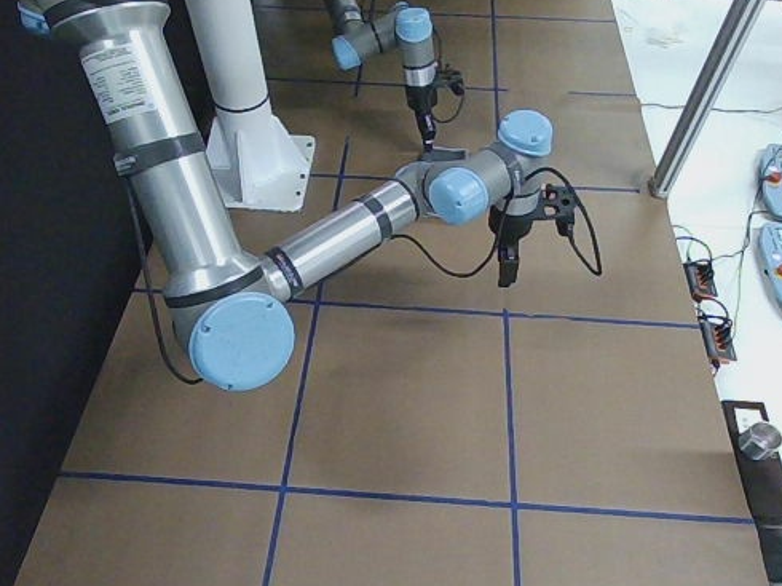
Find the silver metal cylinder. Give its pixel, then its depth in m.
(762, 439), 1.094 m
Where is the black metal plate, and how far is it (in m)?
(770, 495), 1.055 m
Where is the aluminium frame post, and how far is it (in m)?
(723, 64), 1.142 m
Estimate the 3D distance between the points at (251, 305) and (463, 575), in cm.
58.3
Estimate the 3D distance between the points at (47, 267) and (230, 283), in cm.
65.9
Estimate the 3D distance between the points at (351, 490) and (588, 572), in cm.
40.7
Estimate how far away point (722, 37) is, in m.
1.129
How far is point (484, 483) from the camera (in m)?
1.030
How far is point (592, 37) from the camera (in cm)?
186.4
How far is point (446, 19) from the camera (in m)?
1.920
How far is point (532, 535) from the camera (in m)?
0.976
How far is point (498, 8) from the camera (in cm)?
195.6
